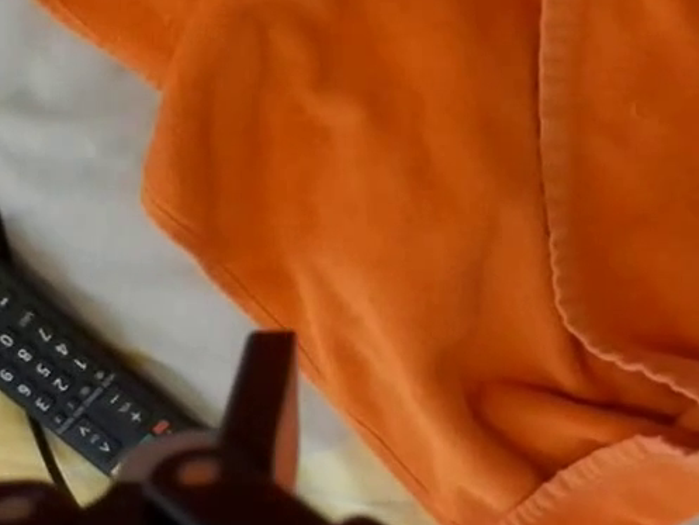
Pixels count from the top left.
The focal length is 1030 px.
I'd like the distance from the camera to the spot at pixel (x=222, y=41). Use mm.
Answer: 401 mm
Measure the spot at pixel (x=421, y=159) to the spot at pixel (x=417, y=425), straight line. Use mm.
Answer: 126 mm
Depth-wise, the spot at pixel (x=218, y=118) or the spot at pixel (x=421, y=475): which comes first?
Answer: the spot at pixel (x=218, y=118)
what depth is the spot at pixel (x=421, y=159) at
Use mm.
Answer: 416 mm
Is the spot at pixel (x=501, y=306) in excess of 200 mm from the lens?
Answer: yes
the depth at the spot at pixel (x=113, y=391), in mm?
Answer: 480 mm
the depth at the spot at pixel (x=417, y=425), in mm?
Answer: 467 mm
